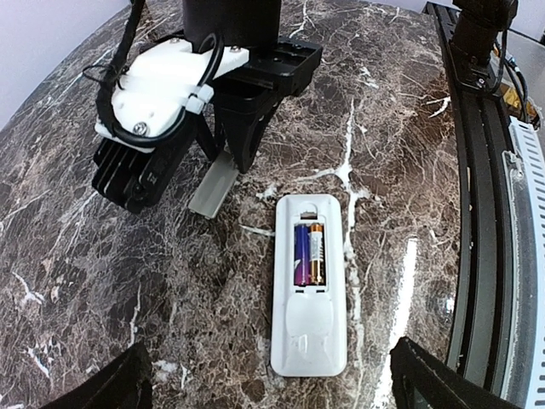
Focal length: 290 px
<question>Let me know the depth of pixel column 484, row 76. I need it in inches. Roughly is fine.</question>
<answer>11 in</answer>
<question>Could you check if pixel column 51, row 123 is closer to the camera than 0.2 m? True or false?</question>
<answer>false</answer>
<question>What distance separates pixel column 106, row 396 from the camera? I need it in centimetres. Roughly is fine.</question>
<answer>6 cm</answer>
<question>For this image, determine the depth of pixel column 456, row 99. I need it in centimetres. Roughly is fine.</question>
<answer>28 cm</answer>
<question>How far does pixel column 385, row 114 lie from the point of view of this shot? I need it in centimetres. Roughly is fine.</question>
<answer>28 cm</answer>
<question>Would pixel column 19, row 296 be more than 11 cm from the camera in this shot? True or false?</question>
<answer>true</answer>
